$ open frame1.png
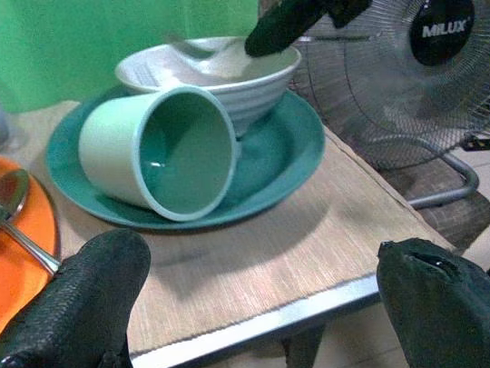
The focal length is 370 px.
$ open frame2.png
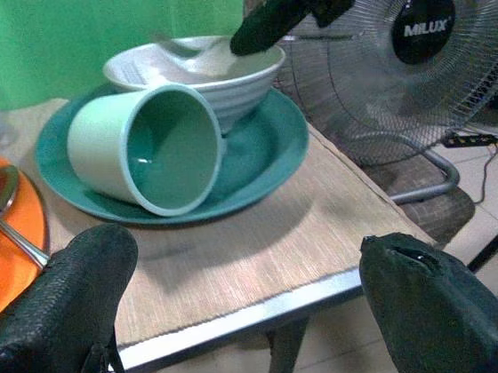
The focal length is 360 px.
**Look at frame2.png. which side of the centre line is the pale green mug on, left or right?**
Left.

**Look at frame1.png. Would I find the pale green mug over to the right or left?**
Left.

